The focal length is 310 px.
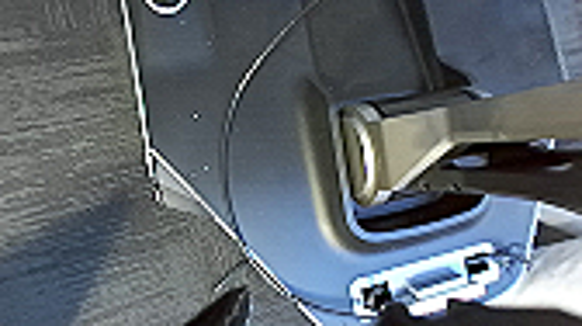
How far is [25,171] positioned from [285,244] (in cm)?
55.7

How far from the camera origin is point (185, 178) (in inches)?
14.74

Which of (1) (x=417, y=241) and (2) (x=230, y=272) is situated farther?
(2) (x=230, y=272)

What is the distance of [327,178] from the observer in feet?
1.286

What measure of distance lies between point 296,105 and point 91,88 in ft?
1.527

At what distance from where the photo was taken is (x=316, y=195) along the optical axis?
1.295 ft

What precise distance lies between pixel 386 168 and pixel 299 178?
0.120 metres

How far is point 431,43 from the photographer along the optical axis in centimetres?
46.0

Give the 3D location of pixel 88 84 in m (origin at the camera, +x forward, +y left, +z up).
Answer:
(0.620, 0.399, 0.174)

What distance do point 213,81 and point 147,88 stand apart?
7.9cm

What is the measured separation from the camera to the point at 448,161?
0.265 metres

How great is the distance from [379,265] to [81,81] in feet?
2.126

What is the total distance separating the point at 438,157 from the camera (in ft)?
0.856

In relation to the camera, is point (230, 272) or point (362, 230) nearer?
point (362, 230)

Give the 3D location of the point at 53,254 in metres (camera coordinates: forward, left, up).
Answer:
(0.615, 0.465, -0.166)

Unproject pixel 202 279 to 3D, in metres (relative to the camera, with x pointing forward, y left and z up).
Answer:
(0.653, 0.178, -0.226)

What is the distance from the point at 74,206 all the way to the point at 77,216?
0.022 metres

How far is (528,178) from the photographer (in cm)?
19.8

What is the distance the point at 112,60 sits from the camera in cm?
62.6

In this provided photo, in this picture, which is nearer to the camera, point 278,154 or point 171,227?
point 278,154

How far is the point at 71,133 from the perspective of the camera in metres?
0.617
